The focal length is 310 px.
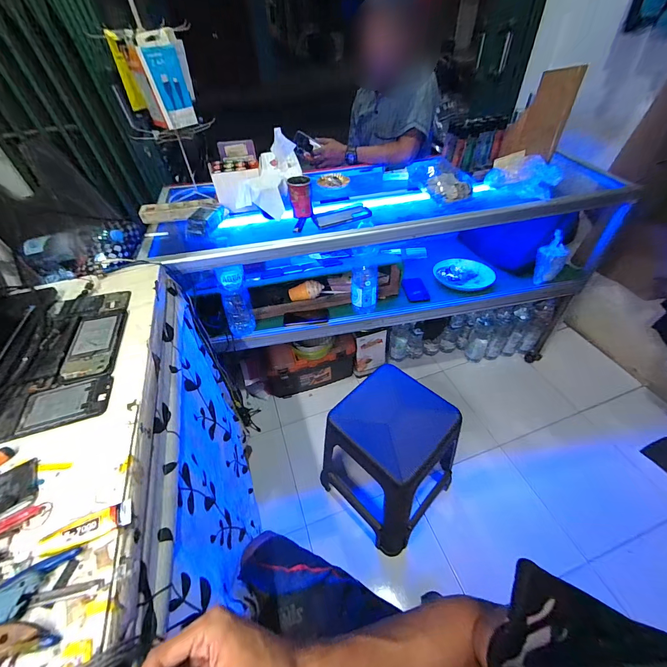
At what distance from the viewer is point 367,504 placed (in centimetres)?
116.0

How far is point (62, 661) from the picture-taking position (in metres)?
0.280

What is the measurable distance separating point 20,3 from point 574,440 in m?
2.235

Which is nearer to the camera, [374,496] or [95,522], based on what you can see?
[95,522]

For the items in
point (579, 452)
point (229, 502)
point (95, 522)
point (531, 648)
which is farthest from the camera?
point (579, 452)

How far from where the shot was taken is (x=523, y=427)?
1367 millimetres

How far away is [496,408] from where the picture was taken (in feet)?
4.751

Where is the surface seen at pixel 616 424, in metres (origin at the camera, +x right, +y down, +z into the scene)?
(1.106, 0.354, 1.228)

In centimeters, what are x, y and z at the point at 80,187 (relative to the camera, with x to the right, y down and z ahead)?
(-90.7, -52.1, 112.2)

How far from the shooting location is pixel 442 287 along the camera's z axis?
4.149ft

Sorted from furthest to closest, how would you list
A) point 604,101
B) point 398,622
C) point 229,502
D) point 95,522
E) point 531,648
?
point 604,101 → point 229,502 → point 95,522 → point 398,622 → point 531,648

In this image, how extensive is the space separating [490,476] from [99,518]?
1292 millimetres

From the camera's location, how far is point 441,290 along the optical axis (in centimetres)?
126.0

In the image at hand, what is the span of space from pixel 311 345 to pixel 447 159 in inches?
32.52

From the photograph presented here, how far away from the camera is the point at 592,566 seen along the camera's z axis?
0.955m

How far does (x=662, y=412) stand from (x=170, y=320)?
172.2 cm

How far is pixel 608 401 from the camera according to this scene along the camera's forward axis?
1.279 meters

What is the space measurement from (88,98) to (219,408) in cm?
107.1

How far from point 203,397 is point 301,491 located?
2.209ft

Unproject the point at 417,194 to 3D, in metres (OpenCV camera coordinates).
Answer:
(0.276, -0.459, 1.033)

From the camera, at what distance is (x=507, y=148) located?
3.639 feet

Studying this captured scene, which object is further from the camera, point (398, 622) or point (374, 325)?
point (374, 325)

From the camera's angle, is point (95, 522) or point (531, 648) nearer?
point (531, 648)
